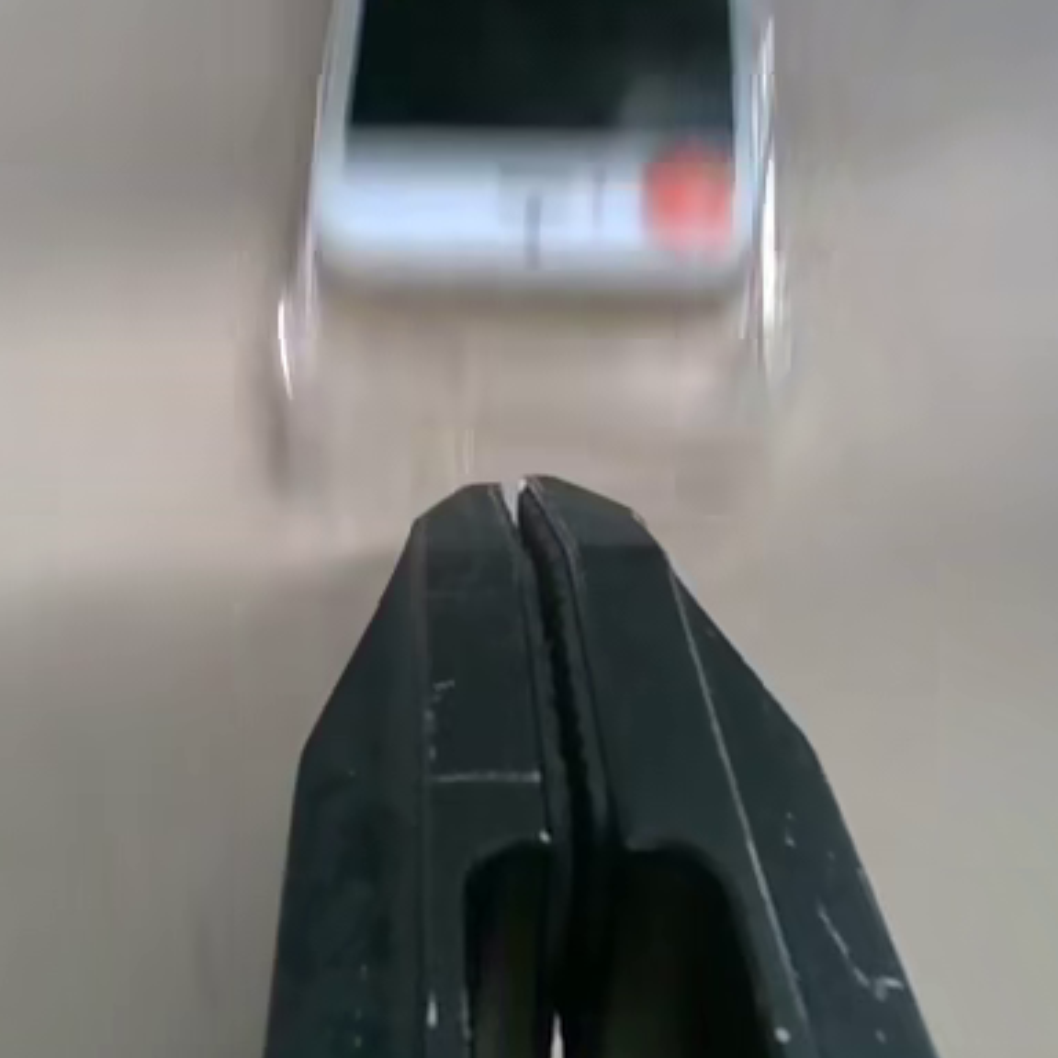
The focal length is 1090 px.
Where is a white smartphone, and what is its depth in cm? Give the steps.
Location: (549, 78)
Edges: (328, 40), (769, 52)
Size in the image = sqrt((769 - 328)^2 + (52 - 40)^2) = 441 px
Real size: about 5.6 cm
Distance from the camera = focal length * real size / size in the image = 1090 * 5.6 / 441 = 13.8 cm
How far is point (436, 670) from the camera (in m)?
0.067
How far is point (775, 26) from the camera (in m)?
0.143
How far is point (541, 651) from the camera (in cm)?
6.9
